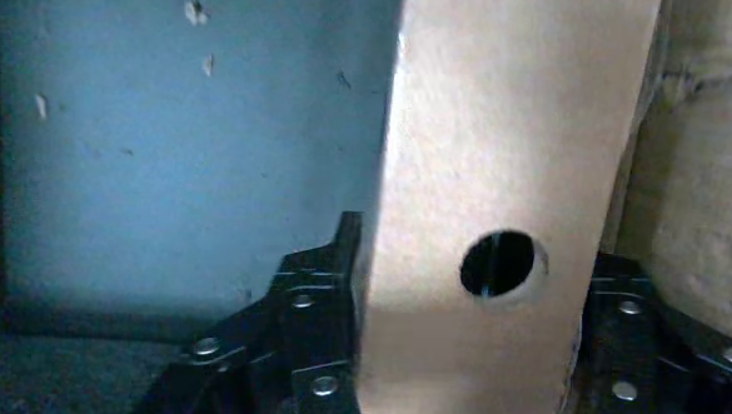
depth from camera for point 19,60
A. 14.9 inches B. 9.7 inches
B.
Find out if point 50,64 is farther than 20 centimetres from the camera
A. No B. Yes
B.
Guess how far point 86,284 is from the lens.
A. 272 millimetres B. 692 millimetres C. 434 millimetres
A.
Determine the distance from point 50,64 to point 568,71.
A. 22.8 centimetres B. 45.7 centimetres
A.
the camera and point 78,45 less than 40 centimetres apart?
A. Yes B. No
A.
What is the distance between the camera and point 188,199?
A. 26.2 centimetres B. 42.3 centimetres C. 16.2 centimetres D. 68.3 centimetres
A.
